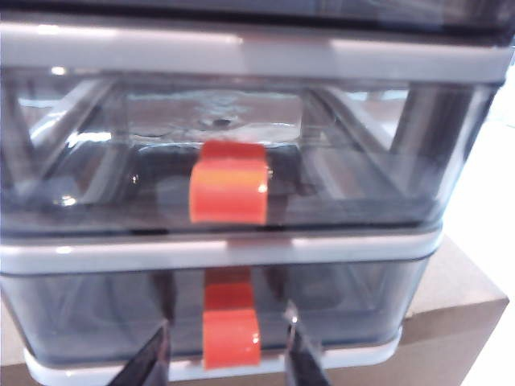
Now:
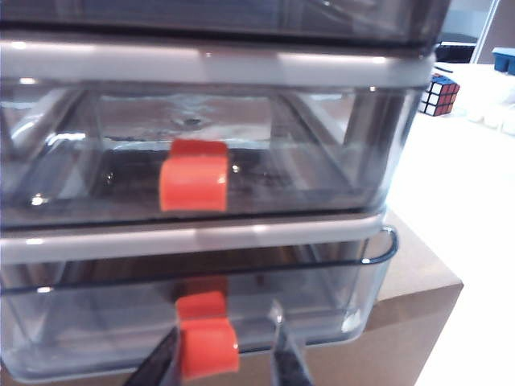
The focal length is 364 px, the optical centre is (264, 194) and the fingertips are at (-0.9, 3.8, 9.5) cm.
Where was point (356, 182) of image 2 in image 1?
[409, 193]
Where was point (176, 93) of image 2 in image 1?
[208, 88]
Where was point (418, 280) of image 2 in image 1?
[460, 294]
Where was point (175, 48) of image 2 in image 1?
[210, 33]
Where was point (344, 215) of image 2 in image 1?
[394, 230]
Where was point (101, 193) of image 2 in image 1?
[125, 198]
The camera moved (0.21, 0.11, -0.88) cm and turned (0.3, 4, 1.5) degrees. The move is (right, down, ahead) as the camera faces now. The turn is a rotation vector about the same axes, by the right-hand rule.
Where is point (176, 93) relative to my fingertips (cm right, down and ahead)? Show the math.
In image 1: (208, 88)
Lens distortion: small
With the camera's turn undone = (208, 88) rotated by (-0.3, -4, -1.5) degrees = (179, 90)
Disparity in x = 179 - 176 = 3 px, too small to triangulate
Depth: about 9.1 cm
Right of the camera = (x - centre x) * depth / focal length = (176 - 264) * 9.1 / 364 = -2.2 cm
Down from the camera = (y - centre y) * depth / focal length = (93 - 194) * 9.1 / 364 = -2.5 cm
Offset = (right, down, depth) - fingertips = (-2.2, -2.5, 9.1) - (-0.9, 3.8, 9.5) = (-1.3, -6.3, -0.4) cm
Between the fingers? no
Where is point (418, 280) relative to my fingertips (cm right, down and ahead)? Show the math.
In image 1: (460, 294)
Lens distortion: small
With the camera's turn undone = (460, 294) rotated by (-0.3, -4, -1.5) degrees = (431, 288)
Disparity in x = 431 - 418 = 13 px
Pixels from centre = 431 - 264 = 167 px
Depth = (focal length * move right - pixels from centre * move ahead) / disparity = (364 * 0.21 - 167 * (-0.88)) / 13 = (76.44 - (-146.96)) / 13 = 223.4 / 13 = 17.2 cm
Right of the camera = (x - centre x) * depth / focal length = (418 - 264) * 17.2 / 364 = 7.3 cm
Down from the camera = (y - centre y) * depth / focal length = (280 - 194) * 17.2 / 364 = 4.1 cm
Offset = (right, down, depth) - fingertips = (7.3, 4.1, 17.2) - (-0.9, 3.8, 9.5) = (8.2, 0.3, 7.7) cm
Between the fingers? no
